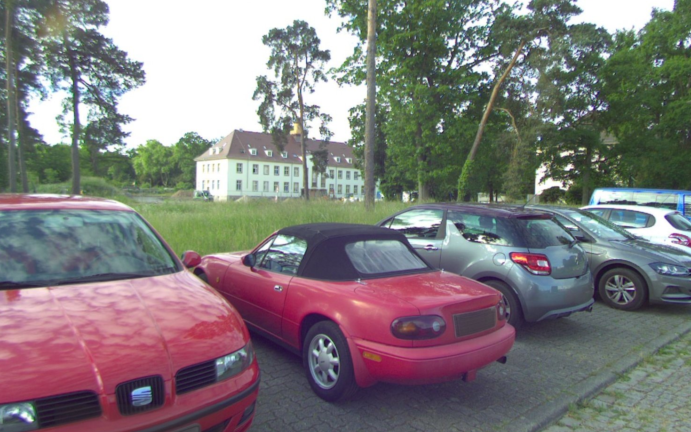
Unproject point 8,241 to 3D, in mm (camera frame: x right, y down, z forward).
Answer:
(-2703, 194, 3671)

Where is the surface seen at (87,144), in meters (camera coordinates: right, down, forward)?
(-23.81, -6.36, 42.20)

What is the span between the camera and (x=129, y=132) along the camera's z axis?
42259 mm

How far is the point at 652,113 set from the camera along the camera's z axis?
56464 mm

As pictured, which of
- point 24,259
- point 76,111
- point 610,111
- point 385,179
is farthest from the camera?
point 385,179

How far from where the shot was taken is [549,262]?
518cm

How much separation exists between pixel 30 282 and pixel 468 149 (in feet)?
145

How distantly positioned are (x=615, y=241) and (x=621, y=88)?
5275cm

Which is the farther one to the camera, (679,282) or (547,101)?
(547,101)

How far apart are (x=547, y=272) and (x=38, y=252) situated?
5304 mm

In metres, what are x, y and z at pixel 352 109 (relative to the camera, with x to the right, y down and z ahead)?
(1.07, -16.13, 73.26)

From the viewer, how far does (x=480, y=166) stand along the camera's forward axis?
45961 millimetres

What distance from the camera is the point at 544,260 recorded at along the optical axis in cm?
534

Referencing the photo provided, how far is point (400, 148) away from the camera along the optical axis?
150 ft

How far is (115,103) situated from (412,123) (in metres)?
28.7

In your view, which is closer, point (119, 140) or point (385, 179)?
point (119, 140)

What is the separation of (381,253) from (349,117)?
73.0 meters

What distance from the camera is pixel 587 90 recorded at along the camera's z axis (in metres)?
50.3

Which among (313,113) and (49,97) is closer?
(49,97)

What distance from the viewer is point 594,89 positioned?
4917cm

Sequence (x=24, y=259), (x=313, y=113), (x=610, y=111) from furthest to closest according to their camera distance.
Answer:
(x=313, y=113) > (x=610, y=111) > (x=24, y=259)

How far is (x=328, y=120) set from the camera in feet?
183

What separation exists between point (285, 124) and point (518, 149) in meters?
27.2
